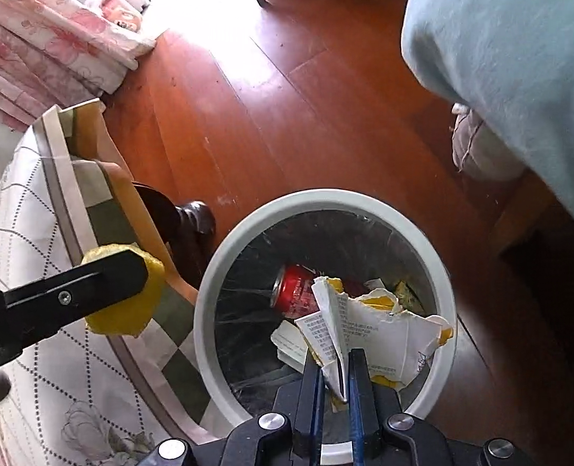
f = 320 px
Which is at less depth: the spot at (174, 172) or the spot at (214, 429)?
spot at (214, 429)
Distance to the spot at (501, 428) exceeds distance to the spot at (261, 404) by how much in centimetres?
5.9
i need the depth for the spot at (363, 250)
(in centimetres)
32.9
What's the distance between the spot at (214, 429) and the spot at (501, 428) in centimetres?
43.3
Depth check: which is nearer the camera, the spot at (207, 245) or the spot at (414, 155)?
spot at (414, 155)
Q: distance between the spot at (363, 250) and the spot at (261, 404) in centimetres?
19.3
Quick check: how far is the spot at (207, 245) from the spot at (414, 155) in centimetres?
44.7
